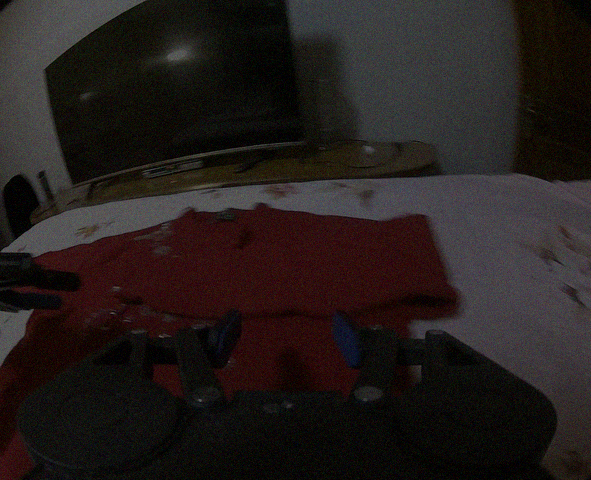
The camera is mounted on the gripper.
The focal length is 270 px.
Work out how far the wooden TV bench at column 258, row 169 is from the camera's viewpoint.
34.3 in
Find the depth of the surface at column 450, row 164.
41.3 in
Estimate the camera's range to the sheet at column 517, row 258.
9.8 in
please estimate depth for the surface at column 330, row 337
7.8 in
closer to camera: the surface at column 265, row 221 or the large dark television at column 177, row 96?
the surface at column 265, row 221
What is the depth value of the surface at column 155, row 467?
1.3 in
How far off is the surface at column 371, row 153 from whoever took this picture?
34.9 in
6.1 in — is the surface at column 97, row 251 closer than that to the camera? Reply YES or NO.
NO
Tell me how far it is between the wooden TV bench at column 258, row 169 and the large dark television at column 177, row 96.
16.4 in
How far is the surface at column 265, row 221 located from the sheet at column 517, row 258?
13.1 in
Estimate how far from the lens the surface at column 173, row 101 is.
31.6 in
